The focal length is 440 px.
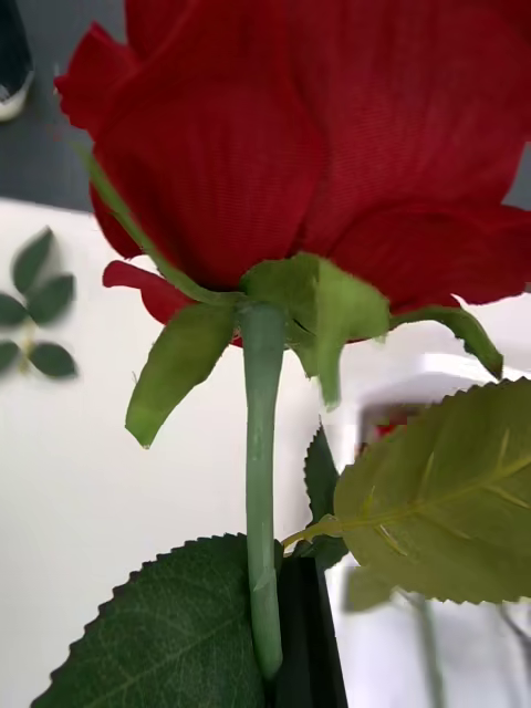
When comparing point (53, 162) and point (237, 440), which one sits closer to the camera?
point (237, 440)

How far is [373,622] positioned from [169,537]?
173 mm

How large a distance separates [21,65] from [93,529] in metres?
1.554

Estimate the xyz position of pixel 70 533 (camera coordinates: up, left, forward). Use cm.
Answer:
(-14.1, 15.0, 34.2)

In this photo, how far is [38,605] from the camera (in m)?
0.323

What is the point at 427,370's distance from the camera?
0.993 ft

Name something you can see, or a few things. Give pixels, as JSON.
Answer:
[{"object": "red flower", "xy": [300, 134]}]

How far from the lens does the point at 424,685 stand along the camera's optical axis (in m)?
0.324

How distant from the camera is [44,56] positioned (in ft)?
4.616

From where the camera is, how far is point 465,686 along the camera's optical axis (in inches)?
12.85

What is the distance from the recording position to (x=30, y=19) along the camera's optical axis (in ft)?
4.718

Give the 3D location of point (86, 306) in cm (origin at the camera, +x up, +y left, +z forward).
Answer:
(4.6, 16.2, 40.7)

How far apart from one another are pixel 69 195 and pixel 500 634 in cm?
137.0

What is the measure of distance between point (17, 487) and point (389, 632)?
1.039 ft

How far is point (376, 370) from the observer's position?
1.367 ft

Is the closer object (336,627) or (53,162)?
(336,627)

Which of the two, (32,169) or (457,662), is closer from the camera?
(457,662)

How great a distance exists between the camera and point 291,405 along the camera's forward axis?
395 millimetres
